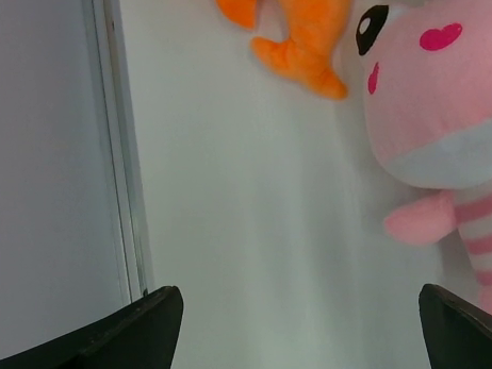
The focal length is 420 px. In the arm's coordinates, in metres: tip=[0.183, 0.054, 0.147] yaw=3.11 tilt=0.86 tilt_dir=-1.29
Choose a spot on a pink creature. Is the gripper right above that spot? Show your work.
Pink creature: at (486, 82)
Going straight down, the gripper lands at: (370, 258)
Error right in the image ≈ 0.063 m
Error up in the image ≈ 0.081 m
Image right, in the arm's axes = (cos(yaw), sin(yaw)) = (cos(3.11), sin(3.11)) = (-1.000, 0.032)
Image up, in the arm's axes = (-sin(yaw), cos(yaw)) = (-0.032, -1.000)
Move = error right · image right + error up · image up = 0.063 · (-1.000, 0.032) + 0.081 · (-0.032, -1.000) = (-0.066, -0.079) m
Target = tip + move = (0.183, 0.054) + (-0.066, -0.079) = (0.117, -0.025) m
Length of the move = √((-0.066)² + (-0.079)²) = 0.103 m
Lined up (within 0.02 m)? 0.103 ≥ 0.02, so no
